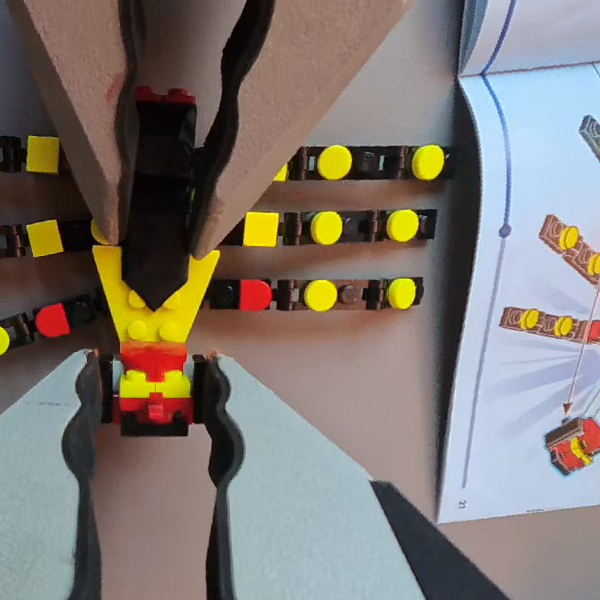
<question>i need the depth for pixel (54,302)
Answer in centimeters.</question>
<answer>14.8 centimeters</answer>
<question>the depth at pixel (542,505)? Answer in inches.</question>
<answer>8.2 inches</answer>
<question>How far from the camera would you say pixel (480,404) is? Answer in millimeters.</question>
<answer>192 millimeters</answer>
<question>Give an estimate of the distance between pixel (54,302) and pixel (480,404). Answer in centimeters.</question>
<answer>12.8 centimeters</answer>
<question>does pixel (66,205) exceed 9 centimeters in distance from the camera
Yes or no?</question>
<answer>yes</answer>
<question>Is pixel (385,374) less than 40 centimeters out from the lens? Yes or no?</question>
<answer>yes</answer>
